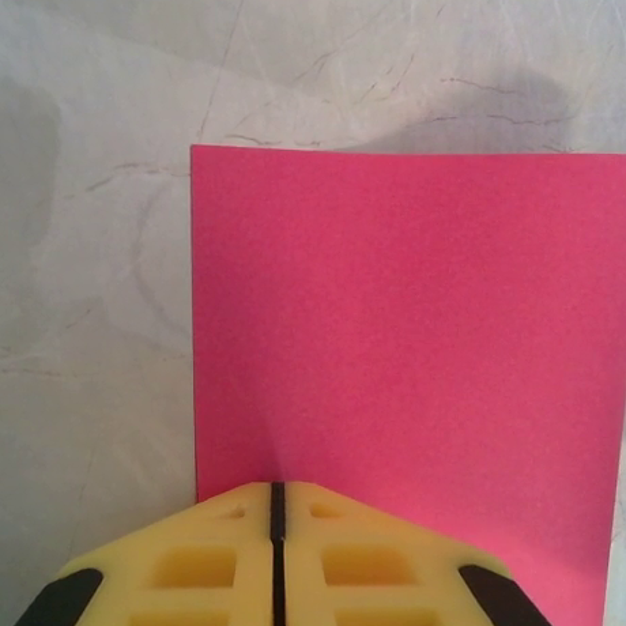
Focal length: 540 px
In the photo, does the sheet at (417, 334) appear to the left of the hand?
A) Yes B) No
B)
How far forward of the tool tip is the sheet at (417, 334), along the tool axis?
0.017 m
